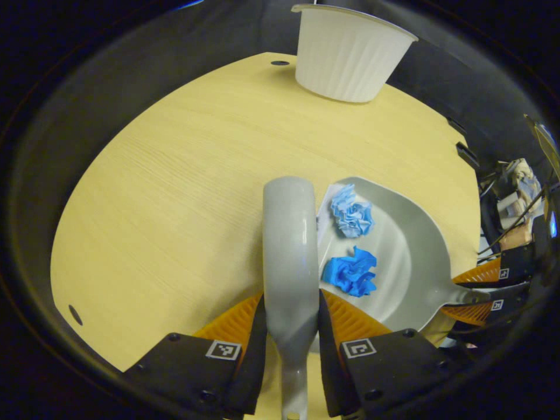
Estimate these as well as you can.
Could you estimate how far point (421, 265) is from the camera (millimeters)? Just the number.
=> 180
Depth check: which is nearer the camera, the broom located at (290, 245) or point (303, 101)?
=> broom located at (290, 245)
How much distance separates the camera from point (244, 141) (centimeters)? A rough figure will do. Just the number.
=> 26
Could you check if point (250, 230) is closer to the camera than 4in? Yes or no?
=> no
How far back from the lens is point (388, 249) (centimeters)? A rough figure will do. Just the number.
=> 20
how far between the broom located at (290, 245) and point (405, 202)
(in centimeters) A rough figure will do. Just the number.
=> 17
